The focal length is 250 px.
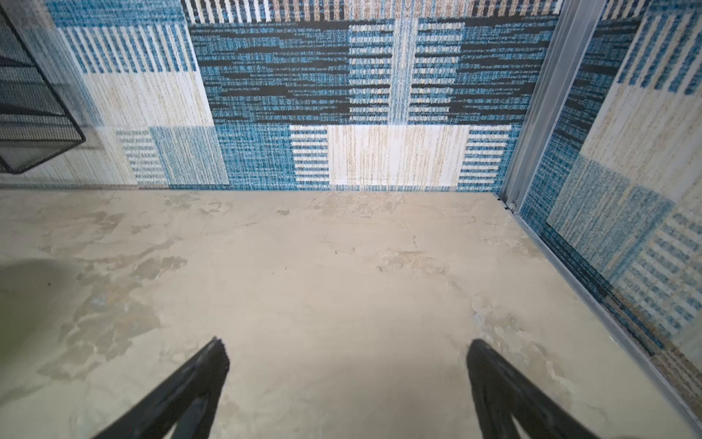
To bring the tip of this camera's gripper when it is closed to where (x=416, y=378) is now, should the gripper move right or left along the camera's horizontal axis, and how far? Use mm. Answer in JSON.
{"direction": "right", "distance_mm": 60}

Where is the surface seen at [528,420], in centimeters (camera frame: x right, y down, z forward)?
(4.8, 5.0, 6.4)

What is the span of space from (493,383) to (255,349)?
8.41 inches

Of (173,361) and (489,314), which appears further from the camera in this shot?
(489,314)

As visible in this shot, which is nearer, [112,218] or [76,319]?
[76,319]

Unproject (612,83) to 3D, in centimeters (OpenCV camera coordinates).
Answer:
(32.8, -15.4, 30.4)

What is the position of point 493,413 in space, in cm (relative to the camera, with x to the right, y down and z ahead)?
(4.8, 6.1, 8.1)

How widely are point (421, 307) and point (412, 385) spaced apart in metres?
0.077

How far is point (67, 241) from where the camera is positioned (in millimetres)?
365

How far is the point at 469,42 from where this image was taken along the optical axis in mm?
377

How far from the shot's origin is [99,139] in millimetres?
485

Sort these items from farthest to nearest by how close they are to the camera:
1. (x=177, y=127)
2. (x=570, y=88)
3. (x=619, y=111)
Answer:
(x=177, y=127), (x=570, y=88), (x=619, y=111)

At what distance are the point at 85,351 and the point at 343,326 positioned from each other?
0.801 feet

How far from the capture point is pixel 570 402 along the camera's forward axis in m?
0.196

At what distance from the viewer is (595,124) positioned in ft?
1.074

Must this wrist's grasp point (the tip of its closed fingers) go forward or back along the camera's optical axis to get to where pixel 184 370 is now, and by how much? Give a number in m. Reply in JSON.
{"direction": "back", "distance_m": 0.019}

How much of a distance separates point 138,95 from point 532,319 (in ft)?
2.193

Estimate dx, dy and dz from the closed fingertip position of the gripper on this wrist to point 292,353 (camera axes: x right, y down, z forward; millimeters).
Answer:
(-50, 68, 135)

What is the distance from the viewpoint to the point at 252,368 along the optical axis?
21.9 cm

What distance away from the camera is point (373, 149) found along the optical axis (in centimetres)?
46.9

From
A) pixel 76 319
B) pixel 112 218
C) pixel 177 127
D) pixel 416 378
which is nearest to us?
pixel 416 378

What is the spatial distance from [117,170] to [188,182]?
0.148 meters

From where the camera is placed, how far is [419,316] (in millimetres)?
258

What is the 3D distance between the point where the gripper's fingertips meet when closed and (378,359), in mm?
150

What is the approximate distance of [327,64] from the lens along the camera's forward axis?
1.326ft

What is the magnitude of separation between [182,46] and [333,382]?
19.89 inches
